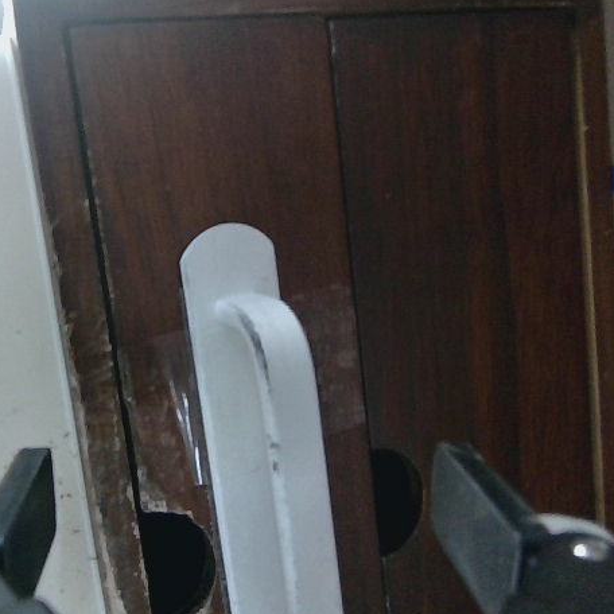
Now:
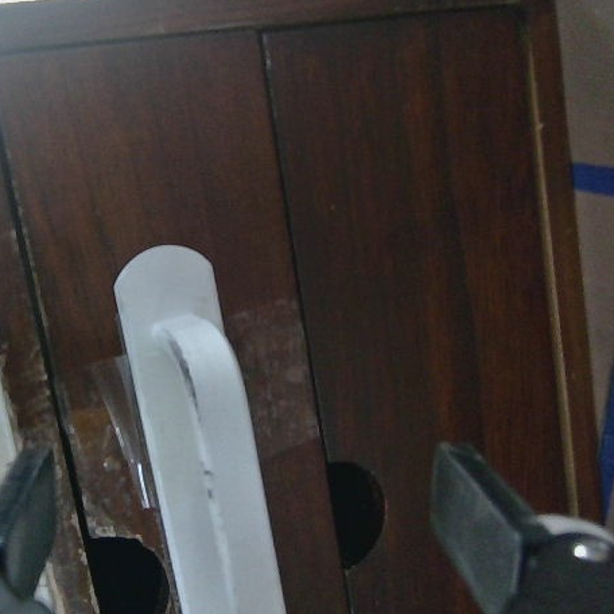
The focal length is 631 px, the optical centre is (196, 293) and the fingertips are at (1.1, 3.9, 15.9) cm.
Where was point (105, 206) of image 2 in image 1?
[175, 181]
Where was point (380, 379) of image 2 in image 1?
[424, 368]
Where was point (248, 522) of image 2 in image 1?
[310, 497]
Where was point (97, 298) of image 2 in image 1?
[163, 272]
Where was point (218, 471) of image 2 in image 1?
[285, 444]
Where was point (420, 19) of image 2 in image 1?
[477, 16]
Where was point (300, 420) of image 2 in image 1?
[348, 405]
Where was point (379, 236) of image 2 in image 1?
[429, 226]
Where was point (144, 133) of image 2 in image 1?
[215, 112]
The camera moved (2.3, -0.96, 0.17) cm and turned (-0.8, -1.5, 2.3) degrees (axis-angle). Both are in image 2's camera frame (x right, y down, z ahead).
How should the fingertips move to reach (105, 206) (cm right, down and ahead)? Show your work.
Match in image 1: (175, 181)
Lens distortion: small
Without the rotation = (175, 181) rotated by (0.8, 1.5, -2.3) degrees = (187, 173)
Shift in x = 187 - 105 = 82 px
Pixels from centre = 187 - 196 = -9 px
Depth = (focal length * move right - pixels from centre * move ahead) / shift = (631 * 2.3 - (-9) * 0.17) / 82 = (1451.3 - (-1.53)) / 82 = 1452.83 / 82 = 17.7 cm
Right of the camera = (x - centre x) * depth / focal length = (105 - 196) * 17.7 / 631 = -2.6 cm
Down from the camera = (y - centre y) * depth / focal length = (206 - 293) * 17.7 / 631 = -2.4 cm
From the fingertips = (right, down, depth) - fingertips = (-2.6, -2.4, 17.7) - (1.1, 3.9, 15.9) = (-3.7, -6.3, 1.8) cm
Between the fingers? no
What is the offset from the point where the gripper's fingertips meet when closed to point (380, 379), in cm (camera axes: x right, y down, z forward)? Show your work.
Match in image 1: (424, 368)
Lens distortion: small
Without the rotation = (424, 368) rotated by (0.8, 1.5, -2.3) degrees = (445, 350)
Shift in x = 445 - 380 = 65 px
Pixels from centre = 445 - 196 = 249 px
Depth = (focal length * move right - pixels from centre * move ahead) / shift = (631 * 2.3 - 249 * 0.17) / 65 = (1451.3 - 42.33) / 65 = 1408.97 / 65 = 21.7 cm
Right of the camera = (x - centre x) * depth / focal length = (380 - 196) * 21.7 / 631 = 6.3 cm
Down from the camera = (y - centre y) * depth / focal length = (379 - 293) * 21.7 / 631 = 3.0 cm
From the fingertips = (right, down, depth) - fingertips = (6.3, 3.0, 21.7) - (1.1, 3.9, 15.9) = (5.2, -0.9, 5.8) cm
Between the fingers? no
